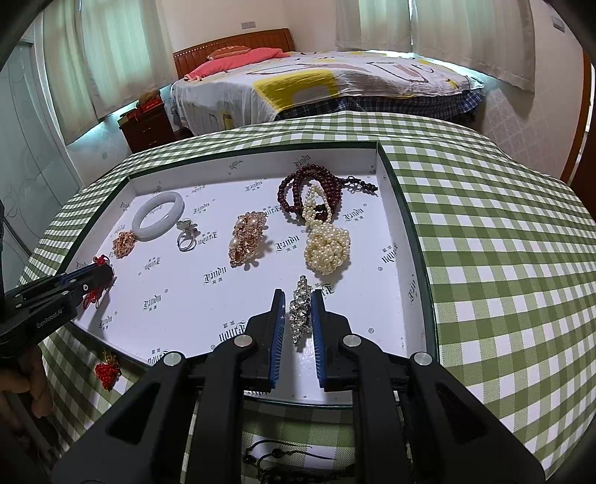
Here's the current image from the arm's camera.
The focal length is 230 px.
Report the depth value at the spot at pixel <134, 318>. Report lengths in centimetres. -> 14.2 cm.
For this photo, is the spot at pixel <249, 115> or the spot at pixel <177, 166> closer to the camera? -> The spot at pixel <177, 166>.
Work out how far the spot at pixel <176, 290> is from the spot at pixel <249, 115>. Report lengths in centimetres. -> 45.8 cm.
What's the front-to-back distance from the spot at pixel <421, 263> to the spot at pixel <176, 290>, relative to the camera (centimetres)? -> 4.9 cm.
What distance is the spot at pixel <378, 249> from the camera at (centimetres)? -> 15.8 cm.
